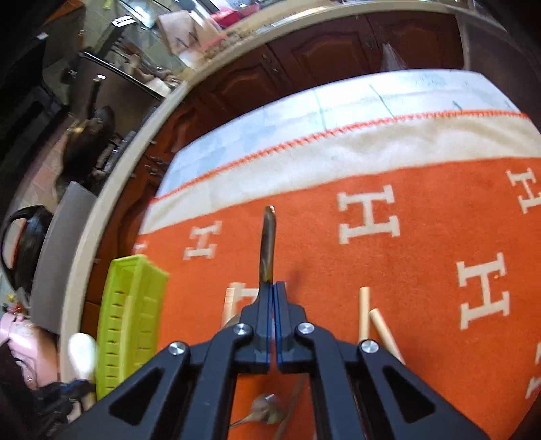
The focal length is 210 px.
Check which of the surface at (190, 226) and the green tray at (132, 322) is farther from the camera. -> Of the pair the surface at (190, 226) and the green tray at (132, 322), the one farther out is the surface at (190, 226).
Check which of the surface at (307, 118) and the surface at (344, 189) is farther from the camera. -> Of the pair the surface at (307, 118) and the surface at (344, 189), the one farther out is the surface at (307, 118).
Check which of the surface at (249, 55) and the surface at (360, 197) is farther from the camera. -> Of the pair the surface at (249, 55) and the surface at (360, 197), the one farther out is the surface at (249, 55).
How much distance lies between the surface at (311, 203) and the green tray at (132, 322), point to point? -> Going straight from the surface at (311, 203) to the green tray at (132, 322) covers 22 cm.
What's the distance to the surface at (311, 203) from the camera position? -> The surface at (311, 203) appears at a camera distance of 17 cm.
From where this photo was taken, how far away is the surface at (225, 258)? -> The distance from the camera to the surface at (225, 258) comes out to 20 cm.
